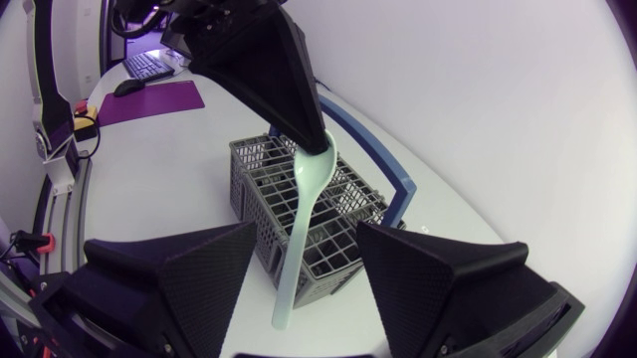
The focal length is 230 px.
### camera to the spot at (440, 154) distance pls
It's 633 millimetres away.

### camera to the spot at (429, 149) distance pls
It's 663 millimetres away.

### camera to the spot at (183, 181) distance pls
It's 370 millimetres away.

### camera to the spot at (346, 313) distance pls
It's 265 millimetres away.

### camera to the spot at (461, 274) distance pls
It's 41 millimetres away.

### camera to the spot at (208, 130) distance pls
It's 509 millimetres away.

